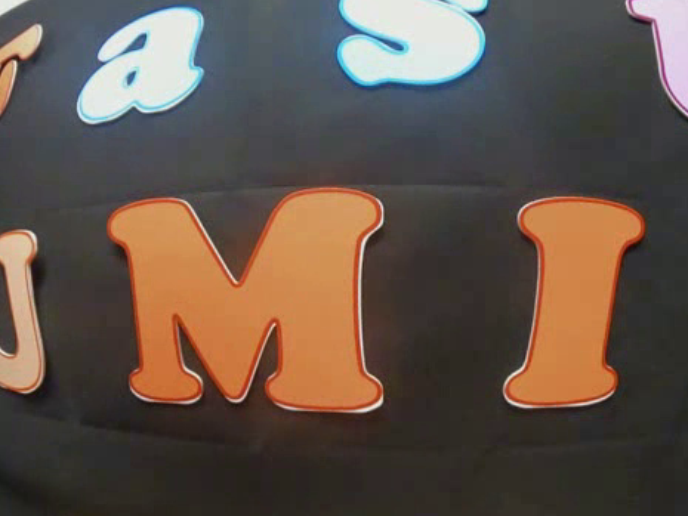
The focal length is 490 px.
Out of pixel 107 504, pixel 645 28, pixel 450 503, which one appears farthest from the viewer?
pixel 107 504

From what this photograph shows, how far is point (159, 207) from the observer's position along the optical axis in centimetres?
57.5

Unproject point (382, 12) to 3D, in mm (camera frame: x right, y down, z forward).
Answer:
(37, -357, 526)

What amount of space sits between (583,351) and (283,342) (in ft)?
1.224

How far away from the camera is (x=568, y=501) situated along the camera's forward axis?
56.1cm

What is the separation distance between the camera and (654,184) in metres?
0.491

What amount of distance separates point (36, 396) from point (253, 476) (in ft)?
1.334

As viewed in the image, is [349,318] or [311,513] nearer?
[349,318]

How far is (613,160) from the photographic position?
0.496 meters

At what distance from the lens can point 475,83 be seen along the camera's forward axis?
51.2cm

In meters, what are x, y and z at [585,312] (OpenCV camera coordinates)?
(0.289, 0.065, 0.518)

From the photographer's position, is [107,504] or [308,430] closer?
[308,430]

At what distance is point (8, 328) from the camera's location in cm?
63.2

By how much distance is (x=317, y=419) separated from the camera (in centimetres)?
58.3

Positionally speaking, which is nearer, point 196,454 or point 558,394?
point 558,394

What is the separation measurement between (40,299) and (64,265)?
7.8 cm

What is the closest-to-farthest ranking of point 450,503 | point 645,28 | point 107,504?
point 645,28 → point 450,503 → point 107,504

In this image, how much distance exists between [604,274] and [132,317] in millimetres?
608

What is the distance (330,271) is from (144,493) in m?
0.528

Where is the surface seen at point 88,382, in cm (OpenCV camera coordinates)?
(-39.5, 19.1, 62.7)

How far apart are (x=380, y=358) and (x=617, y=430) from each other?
13.95 inches

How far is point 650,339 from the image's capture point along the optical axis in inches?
20.17

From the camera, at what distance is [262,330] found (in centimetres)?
56.7
